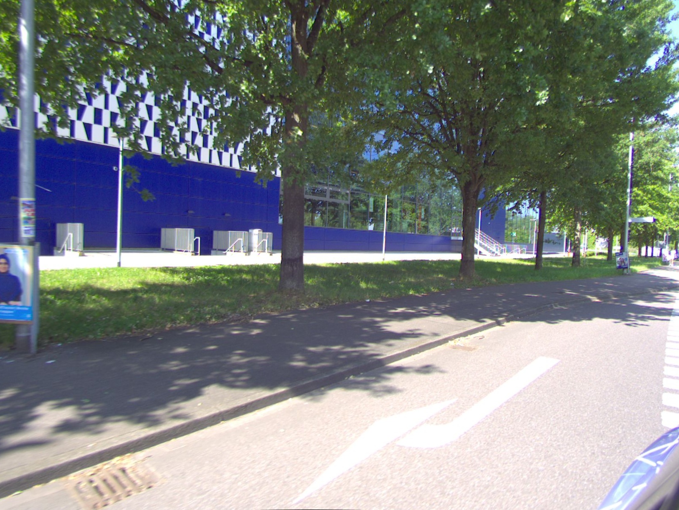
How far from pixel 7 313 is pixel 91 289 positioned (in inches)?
179

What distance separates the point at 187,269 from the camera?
530 inches

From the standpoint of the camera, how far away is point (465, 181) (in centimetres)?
1616

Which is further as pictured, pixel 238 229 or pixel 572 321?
pixel 238 229

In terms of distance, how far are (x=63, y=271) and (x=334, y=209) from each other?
36.3 metres

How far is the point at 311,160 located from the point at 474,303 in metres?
5.66

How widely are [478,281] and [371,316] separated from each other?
9153 millimetres

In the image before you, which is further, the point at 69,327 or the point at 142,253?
the point at 142,253

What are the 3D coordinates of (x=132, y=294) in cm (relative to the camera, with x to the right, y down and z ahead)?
(-447, 82, 884)

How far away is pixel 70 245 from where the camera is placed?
1534cm

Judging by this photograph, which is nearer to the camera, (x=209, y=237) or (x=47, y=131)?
(x=47, y=131)

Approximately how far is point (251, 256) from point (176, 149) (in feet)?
46.8

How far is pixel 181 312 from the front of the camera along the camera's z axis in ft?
23.7

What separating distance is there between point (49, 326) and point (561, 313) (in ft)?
35.2

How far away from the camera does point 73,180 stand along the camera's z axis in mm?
18103

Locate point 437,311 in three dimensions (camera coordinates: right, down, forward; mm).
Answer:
(2157, 1198, 9489)

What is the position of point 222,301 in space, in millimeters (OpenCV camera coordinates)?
(-2378, 914, 8412)

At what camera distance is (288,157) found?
8.31m

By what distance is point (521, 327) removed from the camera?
8.61 m

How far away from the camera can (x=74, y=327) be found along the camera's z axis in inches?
233

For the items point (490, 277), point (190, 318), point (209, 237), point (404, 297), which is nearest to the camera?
point (190, 318)

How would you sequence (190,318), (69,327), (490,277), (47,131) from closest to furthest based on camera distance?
(69,327)
(190,318)
(47,131)
(490,277)

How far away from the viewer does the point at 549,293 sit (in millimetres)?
14085
